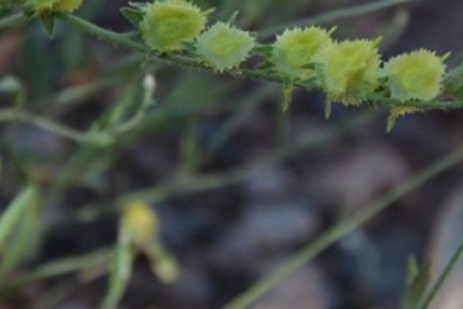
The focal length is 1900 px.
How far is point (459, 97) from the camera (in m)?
0.195
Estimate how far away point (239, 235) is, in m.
0.335
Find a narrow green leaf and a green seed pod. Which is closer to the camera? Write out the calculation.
Narrow green leaf: at (18, 232), depth ~ 27.2 cm
Green seed pod: at (349, 71), depth ~ 18.9 cm
Comparison: 18.9 < 27.2
Closer: green seed pod
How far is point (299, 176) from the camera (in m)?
0.350
